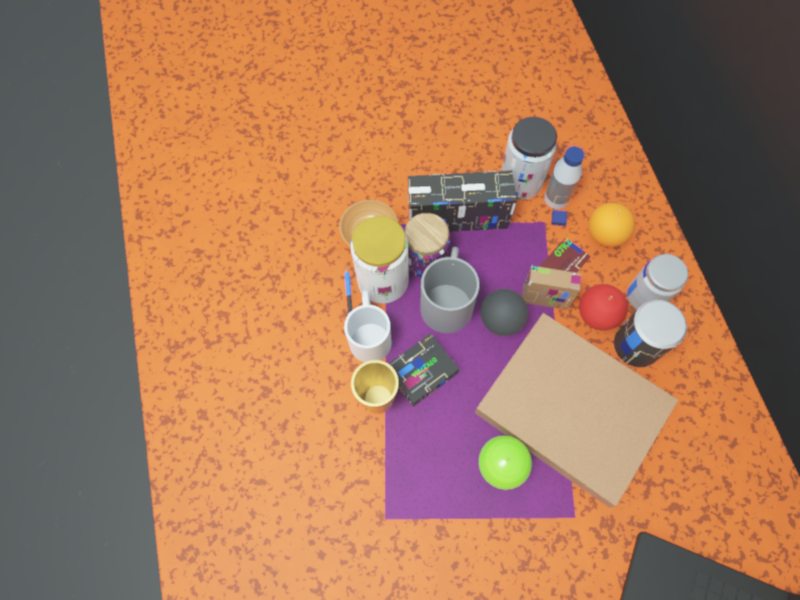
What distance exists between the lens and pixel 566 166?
3.251ft

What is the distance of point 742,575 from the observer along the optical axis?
0.862 meters

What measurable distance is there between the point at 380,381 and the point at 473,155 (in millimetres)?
454

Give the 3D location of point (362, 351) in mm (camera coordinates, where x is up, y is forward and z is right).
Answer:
(-77, 938, -56)

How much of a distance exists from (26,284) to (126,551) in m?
0.810

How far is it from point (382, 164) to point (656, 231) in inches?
19.27

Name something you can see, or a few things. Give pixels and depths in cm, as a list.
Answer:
- mug [448, 292]: 103.1 cm
- jar [380, 258]: 89.1 cm

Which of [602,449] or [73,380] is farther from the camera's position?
[73,380]

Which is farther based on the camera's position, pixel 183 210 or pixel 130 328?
pixel 130 328

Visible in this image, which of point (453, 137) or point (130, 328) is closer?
point (453, 137)

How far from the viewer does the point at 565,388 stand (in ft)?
3.072

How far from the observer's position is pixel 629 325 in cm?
92.3

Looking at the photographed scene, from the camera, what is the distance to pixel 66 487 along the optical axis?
1.577 metres

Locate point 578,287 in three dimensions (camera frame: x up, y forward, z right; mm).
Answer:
(19, 943, 268)

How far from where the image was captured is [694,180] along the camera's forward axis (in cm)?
127.9

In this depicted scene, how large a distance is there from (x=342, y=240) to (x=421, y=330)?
21.1 centimetres

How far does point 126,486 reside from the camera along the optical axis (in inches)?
62.02

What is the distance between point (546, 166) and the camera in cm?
101.5
